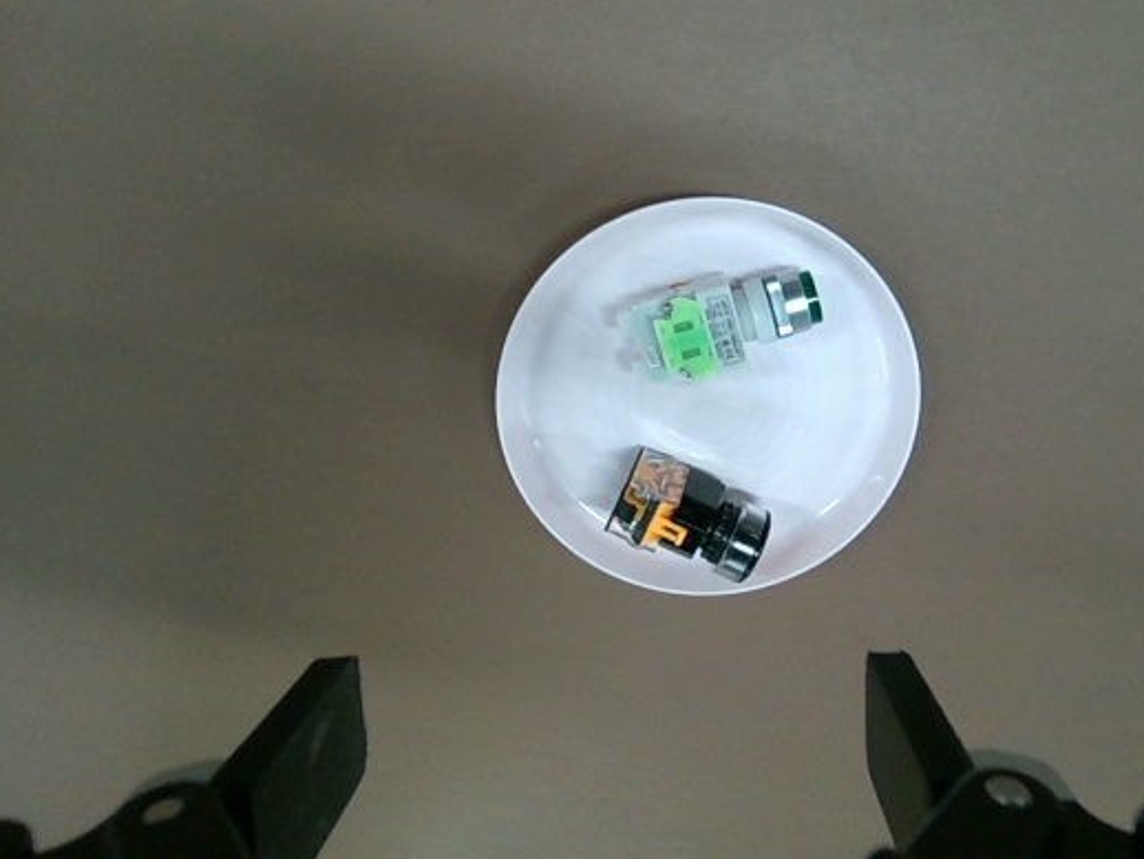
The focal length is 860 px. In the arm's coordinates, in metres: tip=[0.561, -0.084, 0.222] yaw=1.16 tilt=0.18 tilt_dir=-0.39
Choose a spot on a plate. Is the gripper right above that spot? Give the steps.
Plate: pixel (804, 427)
Going straight down, the gripper lands at: (637, 358)
Error right in the picture ≈ 0.075 m
Error up in the picture ≈ -0.038 m
Picture right, in the arm's axes = (cos(yaw), sin(yaw)) = (cos(1.16), sin(1.16)) = (0.399, 0.917)
Picture up, in the arm's axes = (-sin(yaw), cos(yaw)) = (-0.917, 0.399)
Move = error right × picture right + error up × picture up = 0.075 × (0.399, 0.917) + (-0.038) × (-0.917, 0.399) = (0.065, 0.054) m
New position = tip + move = (0.561, -0.084) + (0.065, 0.054) = (0.626, -0.030) m
Length of the move = √(0.065² + 0.054²) = 0.085 m
Lined up (within 0.02 m)? 0.085 ≥ 0.02, so no
